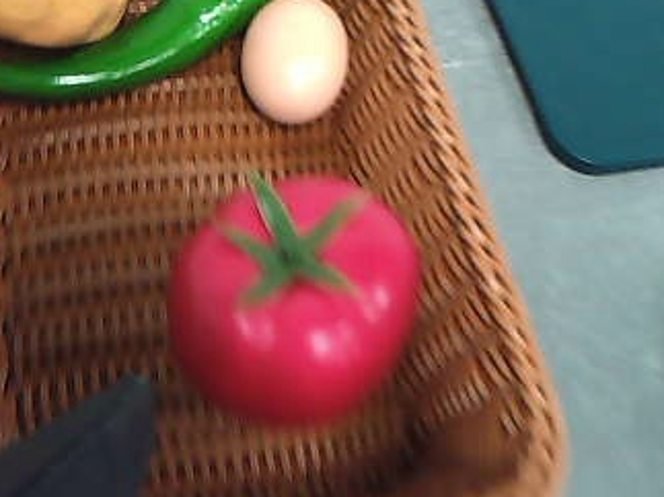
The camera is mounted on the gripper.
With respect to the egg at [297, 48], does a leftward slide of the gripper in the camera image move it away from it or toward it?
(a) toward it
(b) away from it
(a)
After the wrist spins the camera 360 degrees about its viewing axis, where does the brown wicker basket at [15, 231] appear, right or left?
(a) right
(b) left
(b)
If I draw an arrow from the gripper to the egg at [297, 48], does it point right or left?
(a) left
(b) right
(a)
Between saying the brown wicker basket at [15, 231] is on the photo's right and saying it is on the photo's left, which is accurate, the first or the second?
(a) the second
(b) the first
(a)
